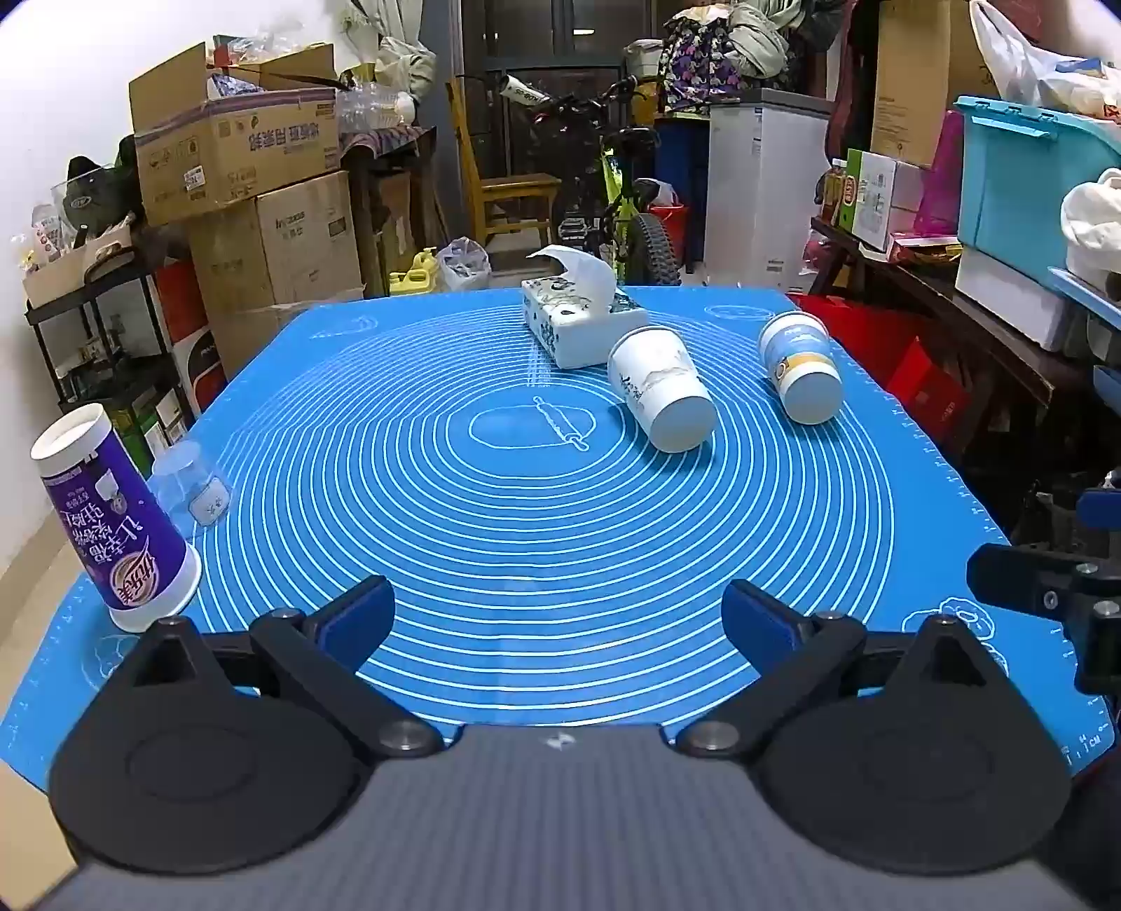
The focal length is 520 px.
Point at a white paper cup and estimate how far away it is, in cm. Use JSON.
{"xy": [659, 391], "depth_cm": 33.6}
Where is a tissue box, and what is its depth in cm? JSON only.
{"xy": [578, 315], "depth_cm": 44.2}
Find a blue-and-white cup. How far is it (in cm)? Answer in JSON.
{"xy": [801, 366], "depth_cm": 36.2}
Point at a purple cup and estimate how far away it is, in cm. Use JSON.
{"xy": [115, 515], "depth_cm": 20.1}
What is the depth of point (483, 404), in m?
0.420
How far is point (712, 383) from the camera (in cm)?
44.3
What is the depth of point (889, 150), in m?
0.838
